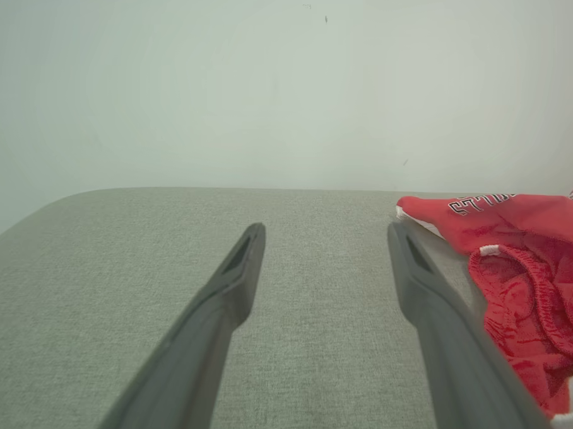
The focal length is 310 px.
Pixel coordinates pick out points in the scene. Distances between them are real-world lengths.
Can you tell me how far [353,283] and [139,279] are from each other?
0.619ft

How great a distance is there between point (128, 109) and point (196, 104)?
119 millimetres

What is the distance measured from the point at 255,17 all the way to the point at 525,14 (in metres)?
0.484

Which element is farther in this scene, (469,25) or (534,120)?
(534,120)

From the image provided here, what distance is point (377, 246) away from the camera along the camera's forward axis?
12.48 inches

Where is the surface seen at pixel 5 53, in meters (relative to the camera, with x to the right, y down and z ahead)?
(-0.458, -0.264, 0.532)

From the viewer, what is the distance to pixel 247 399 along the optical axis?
18.9cm

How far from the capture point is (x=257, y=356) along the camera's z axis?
0.700 ft

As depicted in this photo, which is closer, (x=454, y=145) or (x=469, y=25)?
(x=469, y=25)

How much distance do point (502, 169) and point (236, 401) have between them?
706mm

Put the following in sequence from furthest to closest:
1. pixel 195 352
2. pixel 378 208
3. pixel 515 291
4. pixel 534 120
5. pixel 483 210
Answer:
pixel 534 120 → pixel 378 208 → pixel 483 210 → pixel 515 291 → pixel 195 352

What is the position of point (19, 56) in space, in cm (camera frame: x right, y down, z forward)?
(-43.8, -26.0, 53.4)

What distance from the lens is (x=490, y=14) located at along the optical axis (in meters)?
0.501

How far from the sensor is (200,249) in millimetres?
318

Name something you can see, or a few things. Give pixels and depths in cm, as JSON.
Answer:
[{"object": "garment", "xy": [555, 280], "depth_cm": 22.9}]

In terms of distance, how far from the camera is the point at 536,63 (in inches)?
20.95

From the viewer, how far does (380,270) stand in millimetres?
282

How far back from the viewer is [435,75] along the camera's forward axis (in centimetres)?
54.5
